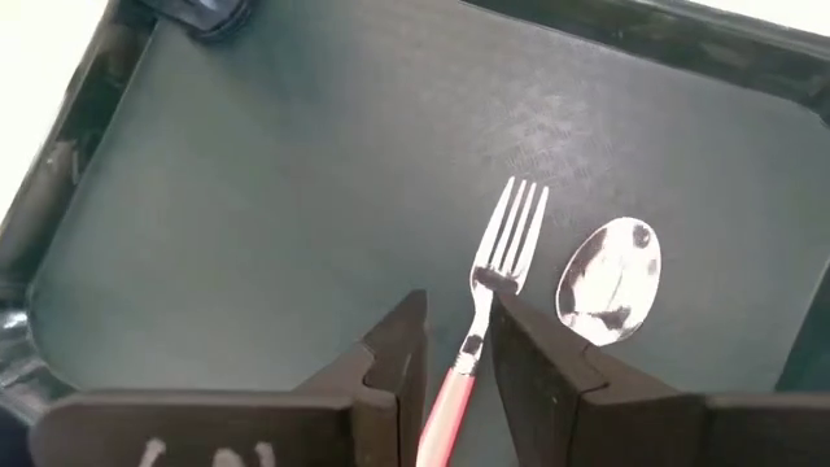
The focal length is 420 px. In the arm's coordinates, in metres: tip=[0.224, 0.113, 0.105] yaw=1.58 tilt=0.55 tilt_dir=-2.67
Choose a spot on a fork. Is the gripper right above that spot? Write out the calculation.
Fork: at (499, 265)
Where the gripper would land: (495, 298)
Gap right in the picture ≈ 0.003 m
Gap up in the picture ≈ 0.017 m
Picture right, in the arm's axes = (cos(yaw), sin(yaw)) = (cos(1.58), sin(1.58)) = (-0.009, 1.000)
Picture up, in the arm's axes = (-sin(yaw), cos(yaw)) = (-1.000, -0.009)
Move = gap right * picture right + gap up * picture up = 0.003 * (-0.009, 1.000) + 0.017 * (-1.000, -0.009) = (-0.017, 0.003) m
Goal = tip + move = (0.224, 0.113) + (-0.017, 0.003) = (0.207, 0.116) m
Length of the move = sqrt((-0.017)^2 + 0.003^2) = 0.017 m
Lined up (within 0.02 m)? 0.017 < 0.02, so yes
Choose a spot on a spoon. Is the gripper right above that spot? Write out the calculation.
Spoon: at (610, 278)
Where the gripper would land: (495, 298)
Gap right in the picture ≈ 0.056 m
Gap up in the picture ≈ 0.010 m
Picture right, in the arm's axes = (cos(yaw), sin(yaw)) = (cos(1.58), sin(1.58)) = (-0.009, 1.000)
Picture up, in the arm's axes = (-sin(yaw), cos(yaw)) = (-1.000, -0.009)
Move = gap right * picture right + gap up * picture up = 0.056 * (-0.009, 1.000) + 0.010 * (-1.000, -0.009) = (-0.011, 0.056) m
Goal = tip + move = (0.224, 0.113) + (-0.011, 0.056) = (0.213, 0.169) m
Length of the move = sqrt((-0.011)^2 + 0.056^2) = 0.057 m
Lined up (within 0.02 m)? 0.057 >= 0.02, so no
